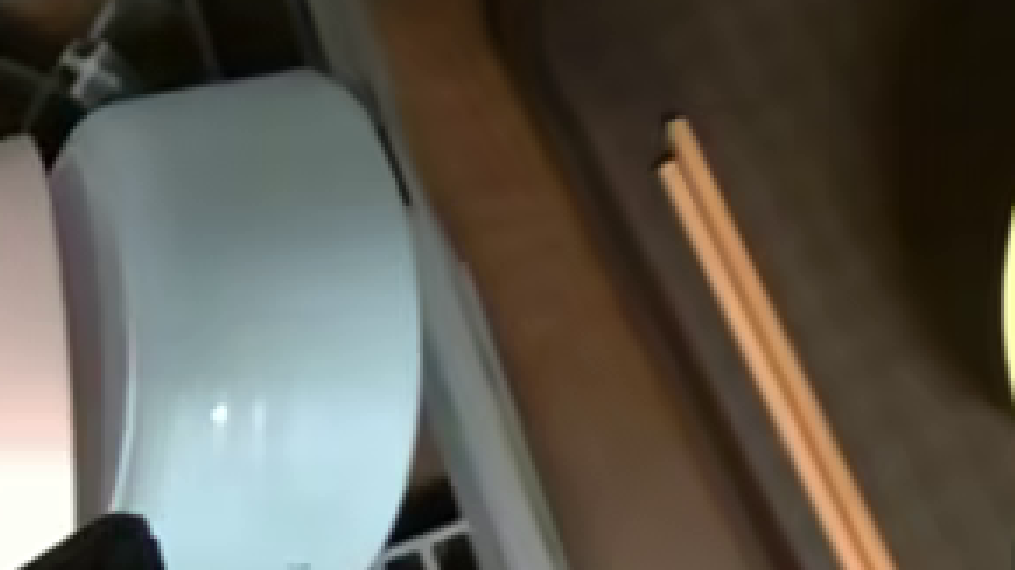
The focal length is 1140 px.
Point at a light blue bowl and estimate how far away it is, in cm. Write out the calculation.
Position in the image: (225, 187)
Opposite edges: (75, 357), (417, 325)
Apparent span = sqrt((417 - 75)^2 + (357 - 325)^2) = 343 px
Real span: about 6.1 cm
Depth = focal length * real span / apparent span = 1140 * 6.1 / 343 = 20.3 cm
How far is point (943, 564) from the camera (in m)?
0.329
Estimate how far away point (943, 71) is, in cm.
36.0
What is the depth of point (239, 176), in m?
0.217
